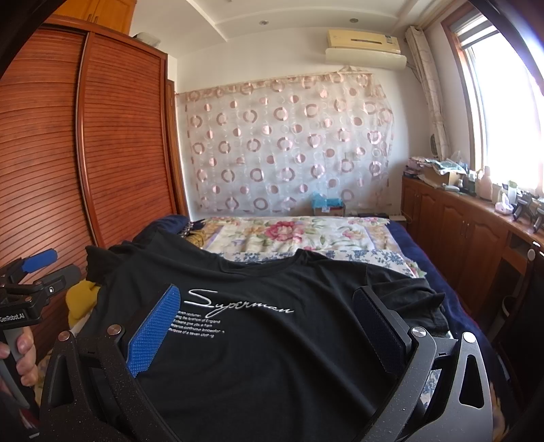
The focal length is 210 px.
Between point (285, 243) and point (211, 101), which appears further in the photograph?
point (211, 101)

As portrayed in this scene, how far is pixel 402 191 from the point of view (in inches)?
75.46

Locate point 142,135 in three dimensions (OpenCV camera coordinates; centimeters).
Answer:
(-75.4, -55.3, 102.6)

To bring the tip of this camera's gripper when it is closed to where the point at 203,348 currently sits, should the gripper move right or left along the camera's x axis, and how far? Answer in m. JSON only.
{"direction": "left", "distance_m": 0.094}

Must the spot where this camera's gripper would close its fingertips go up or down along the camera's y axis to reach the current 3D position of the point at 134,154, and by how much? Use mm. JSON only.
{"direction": "up", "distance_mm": 451}

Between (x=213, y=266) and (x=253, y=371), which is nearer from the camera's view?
(x=253, y=371)

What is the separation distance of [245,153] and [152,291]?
1991 millimetres

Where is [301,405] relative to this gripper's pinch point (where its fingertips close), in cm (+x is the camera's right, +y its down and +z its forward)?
(3.6, 15.8, 3.5)

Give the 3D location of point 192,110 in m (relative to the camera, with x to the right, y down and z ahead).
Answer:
(-0.849, -1.322, 2.033)

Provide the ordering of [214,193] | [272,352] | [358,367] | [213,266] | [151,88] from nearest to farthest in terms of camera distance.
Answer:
[358,367], [272,352], [213,266], [151,88], [214,193]

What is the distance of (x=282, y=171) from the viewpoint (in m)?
2.126

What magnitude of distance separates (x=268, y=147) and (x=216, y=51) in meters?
1.376

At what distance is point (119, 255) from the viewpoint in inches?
14.51

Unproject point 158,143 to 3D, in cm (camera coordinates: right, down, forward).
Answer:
(-72.1, -55.2, 119.4)

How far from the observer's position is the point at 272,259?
0.501 meters

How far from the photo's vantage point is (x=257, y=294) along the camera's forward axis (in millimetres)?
375

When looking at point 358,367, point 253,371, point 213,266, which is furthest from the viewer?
point 213,266

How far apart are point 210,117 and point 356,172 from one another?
65.86 inches

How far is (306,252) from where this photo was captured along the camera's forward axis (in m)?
0.482

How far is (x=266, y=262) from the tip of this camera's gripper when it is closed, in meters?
0.338

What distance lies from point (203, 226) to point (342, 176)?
1443mm

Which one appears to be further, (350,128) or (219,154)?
(219,154)

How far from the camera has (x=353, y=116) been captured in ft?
5.777

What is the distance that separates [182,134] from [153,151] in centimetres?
120.1

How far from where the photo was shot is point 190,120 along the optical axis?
6.817 feet

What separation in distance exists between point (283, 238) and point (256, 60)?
6.293 ft

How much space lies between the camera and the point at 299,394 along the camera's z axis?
178 millimetres
